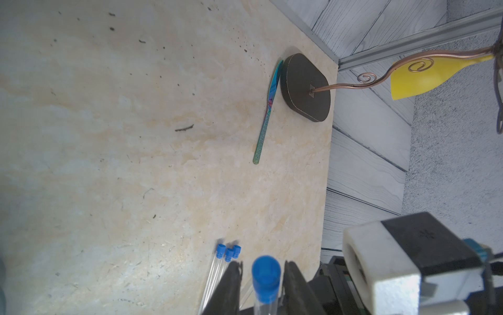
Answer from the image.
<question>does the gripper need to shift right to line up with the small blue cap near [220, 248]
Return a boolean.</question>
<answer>false</answer>
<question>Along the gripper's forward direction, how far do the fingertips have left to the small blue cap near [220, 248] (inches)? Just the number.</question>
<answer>6.3</answer>
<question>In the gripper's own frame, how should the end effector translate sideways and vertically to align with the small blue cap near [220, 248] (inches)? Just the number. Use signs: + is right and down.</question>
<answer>-2.6, 7.1</answer>
